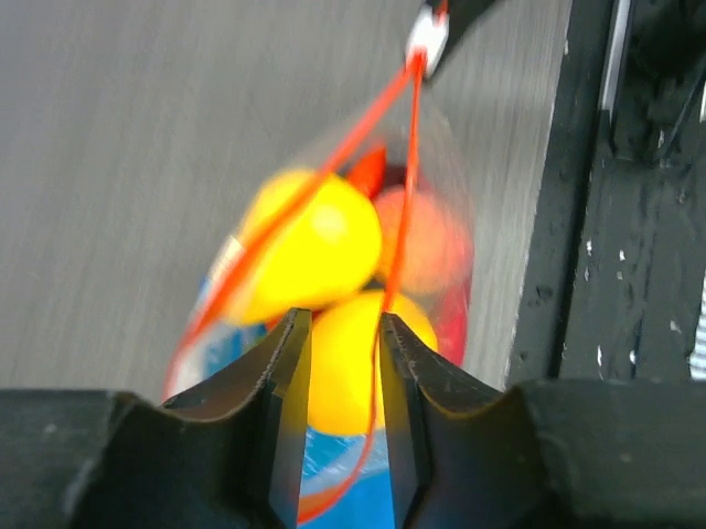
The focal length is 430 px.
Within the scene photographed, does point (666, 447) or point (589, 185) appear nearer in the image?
point (666, 447)

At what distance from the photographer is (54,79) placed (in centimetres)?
42.4

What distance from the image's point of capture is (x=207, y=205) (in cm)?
40.0

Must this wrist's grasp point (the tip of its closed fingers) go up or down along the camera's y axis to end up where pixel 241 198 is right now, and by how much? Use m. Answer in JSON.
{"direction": "up", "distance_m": 0.081}

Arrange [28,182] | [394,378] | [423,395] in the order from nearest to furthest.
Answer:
[423,395] < [394,378] < [28,182]

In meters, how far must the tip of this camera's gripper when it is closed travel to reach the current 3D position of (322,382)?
0.071

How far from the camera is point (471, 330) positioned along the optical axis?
37.4 cm

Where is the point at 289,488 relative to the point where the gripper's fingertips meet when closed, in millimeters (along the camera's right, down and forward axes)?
(-12, 33, -49)

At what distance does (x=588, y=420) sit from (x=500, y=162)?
39.2 centimetres

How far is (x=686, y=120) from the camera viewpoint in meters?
0.378

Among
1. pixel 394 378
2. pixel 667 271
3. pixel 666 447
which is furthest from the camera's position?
pixel 667 271

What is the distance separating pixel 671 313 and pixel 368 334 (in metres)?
0.301

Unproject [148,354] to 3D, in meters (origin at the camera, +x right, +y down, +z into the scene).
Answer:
(-0.183, 0.078, 0.384)

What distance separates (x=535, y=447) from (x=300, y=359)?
0.085 meters

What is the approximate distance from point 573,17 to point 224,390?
1.596 ft

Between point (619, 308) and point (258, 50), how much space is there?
1.335 feet

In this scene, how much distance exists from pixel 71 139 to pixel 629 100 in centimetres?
52.2

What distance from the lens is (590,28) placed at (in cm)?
41.4

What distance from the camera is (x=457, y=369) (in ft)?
0.306

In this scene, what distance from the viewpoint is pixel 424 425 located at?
2.51 inches

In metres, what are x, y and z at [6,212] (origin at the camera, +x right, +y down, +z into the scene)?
(-0.332, -0.052, 0.408)

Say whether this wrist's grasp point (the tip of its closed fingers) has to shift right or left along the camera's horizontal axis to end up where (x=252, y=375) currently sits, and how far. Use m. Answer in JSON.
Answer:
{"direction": "left", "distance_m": 0.018}

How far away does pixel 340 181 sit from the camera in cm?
21.8

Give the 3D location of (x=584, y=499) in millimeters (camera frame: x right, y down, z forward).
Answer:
(16, 16, 30)

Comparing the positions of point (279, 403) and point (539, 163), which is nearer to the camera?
point (279, 403)

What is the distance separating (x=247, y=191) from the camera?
40.0 centimetres

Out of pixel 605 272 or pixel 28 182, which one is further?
pixel 28 182
